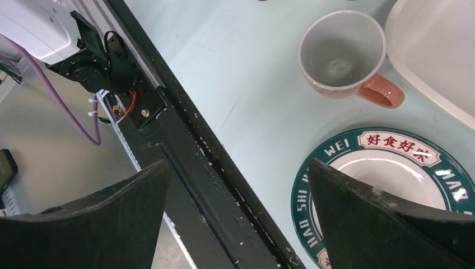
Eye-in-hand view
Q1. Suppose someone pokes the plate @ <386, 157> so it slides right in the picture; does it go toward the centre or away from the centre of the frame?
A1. Away from the centre.

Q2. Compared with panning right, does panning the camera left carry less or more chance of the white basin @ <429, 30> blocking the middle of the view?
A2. Less.

